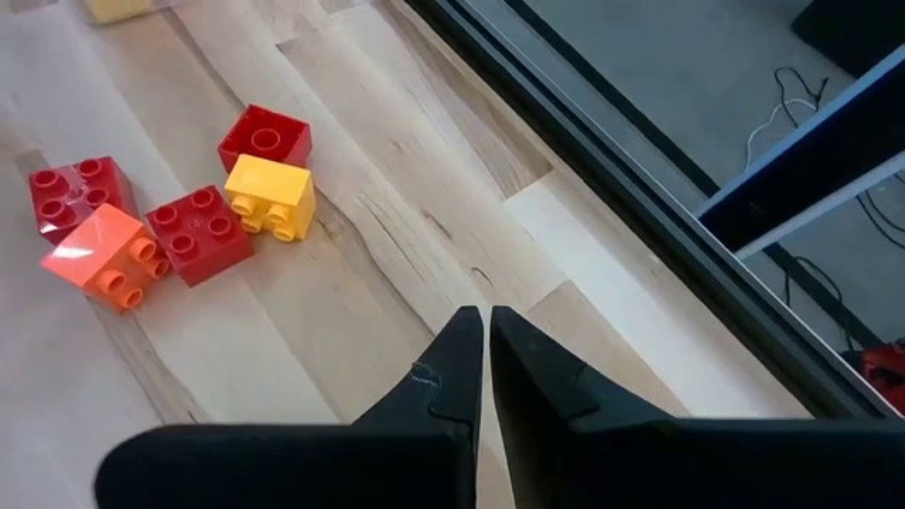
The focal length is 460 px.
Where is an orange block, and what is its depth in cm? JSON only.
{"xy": [108, 259], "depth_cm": 17.3}
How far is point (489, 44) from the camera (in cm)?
28.8
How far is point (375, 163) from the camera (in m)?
0.252
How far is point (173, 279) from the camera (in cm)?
20.5
